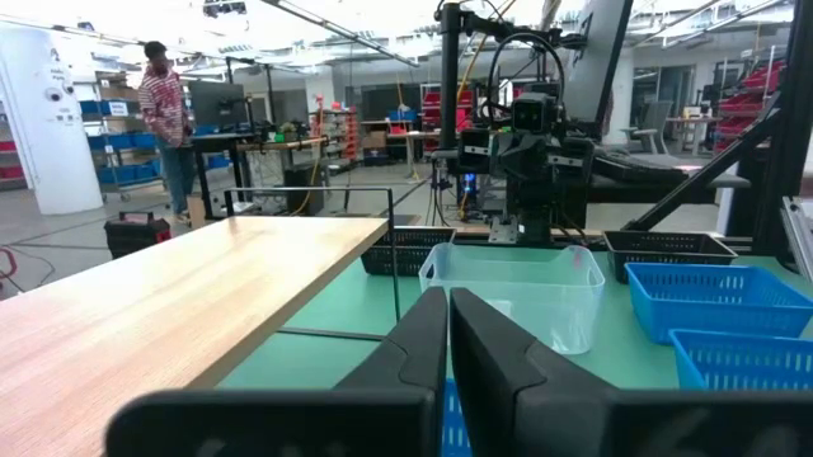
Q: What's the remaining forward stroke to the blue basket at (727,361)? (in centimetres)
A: 19.3 centimetres
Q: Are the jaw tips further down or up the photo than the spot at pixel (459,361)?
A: up
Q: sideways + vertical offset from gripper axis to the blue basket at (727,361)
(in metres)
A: right: 0.259 metres and down: 0.166 metres
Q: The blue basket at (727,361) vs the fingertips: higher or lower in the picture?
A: lower
